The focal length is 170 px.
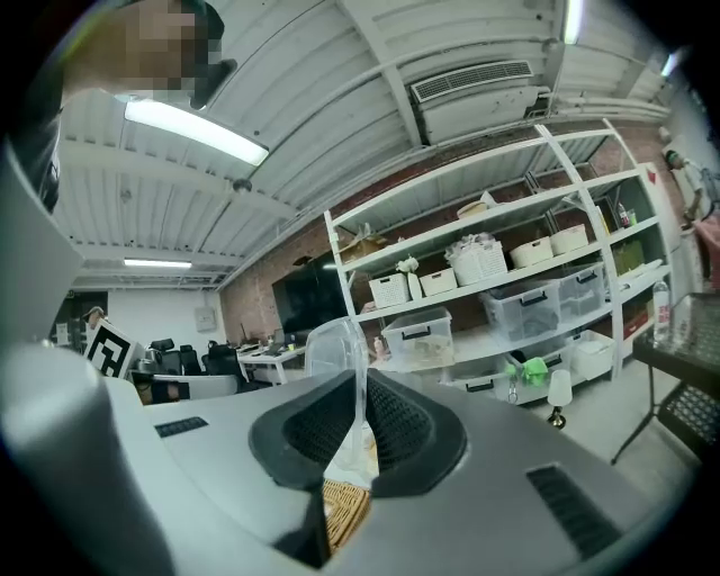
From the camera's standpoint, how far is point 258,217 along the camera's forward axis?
243.0 cm

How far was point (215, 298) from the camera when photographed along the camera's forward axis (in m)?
4.022

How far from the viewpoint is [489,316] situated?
3.868 feet

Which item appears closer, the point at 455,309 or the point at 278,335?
the point at 455,309

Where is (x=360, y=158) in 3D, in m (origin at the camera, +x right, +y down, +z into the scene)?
(-0.006, -1.674, 1.886)

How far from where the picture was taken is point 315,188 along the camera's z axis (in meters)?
2.229

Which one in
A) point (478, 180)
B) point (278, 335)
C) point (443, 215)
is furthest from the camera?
point (278, 335)

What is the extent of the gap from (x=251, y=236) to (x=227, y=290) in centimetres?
192.8

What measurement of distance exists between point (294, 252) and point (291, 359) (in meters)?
1.737

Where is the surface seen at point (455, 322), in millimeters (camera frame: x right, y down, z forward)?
(936, 341, 1560)

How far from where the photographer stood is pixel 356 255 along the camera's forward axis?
1.351m

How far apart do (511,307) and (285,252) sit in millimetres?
2911

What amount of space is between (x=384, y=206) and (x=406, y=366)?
1.248m

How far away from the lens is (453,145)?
1.449m

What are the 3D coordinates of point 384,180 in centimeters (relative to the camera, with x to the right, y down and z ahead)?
(28.7, -133.2, 190.0)

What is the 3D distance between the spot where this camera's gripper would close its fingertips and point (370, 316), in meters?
1.184

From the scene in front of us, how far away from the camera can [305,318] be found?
1.846 meters

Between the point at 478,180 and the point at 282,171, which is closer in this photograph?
the point at 478,180

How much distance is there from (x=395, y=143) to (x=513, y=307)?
86.20 inches

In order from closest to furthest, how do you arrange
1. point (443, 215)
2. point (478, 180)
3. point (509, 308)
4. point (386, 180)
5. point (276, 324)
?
1. point (509, 308)
2. point (478, 180)
3. point (443, 215)
4. point (386, 180)
5. point (276, 324)

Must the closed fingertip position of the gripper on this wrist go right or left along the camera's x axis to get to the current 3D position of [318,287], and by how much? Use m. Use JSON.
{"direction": "left", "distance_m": 0.423}

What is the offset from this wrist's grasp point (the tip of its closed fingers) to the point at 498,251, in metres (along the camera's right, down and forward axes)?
(0.905, -0.292, 0.817)

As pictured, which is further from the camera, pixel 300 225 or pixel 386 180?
pixel 300 225

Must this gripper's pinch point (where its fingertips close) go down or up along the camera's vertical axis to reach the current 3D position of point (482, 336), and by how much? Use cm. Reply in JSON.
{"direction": "down", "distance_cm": 33.1}

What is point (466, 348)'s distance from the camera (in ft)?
3.519

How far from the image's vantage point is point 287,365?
2624mm

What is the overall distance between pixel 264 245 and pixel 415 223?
8.596ft
